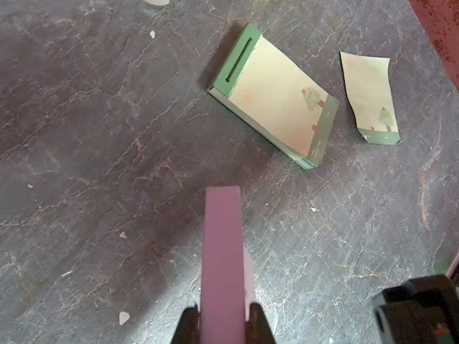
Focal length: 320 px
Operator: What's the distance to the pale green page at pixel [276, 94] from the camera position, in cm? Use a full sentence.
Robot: The distance from the camera to the pale green page at pixel [276, 94] is 34.8 cm.
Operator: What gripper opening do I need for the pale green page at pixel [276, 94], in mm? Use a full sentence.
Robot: A gripper closing on the pale green page at pixel [276, 94] needs an opening of about 104 mm.
